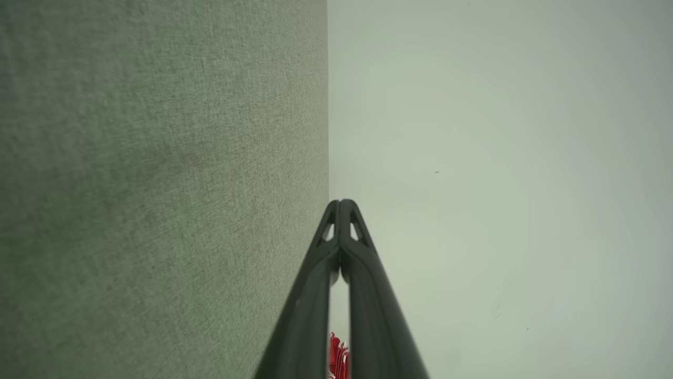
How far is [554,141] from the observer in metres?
0.433
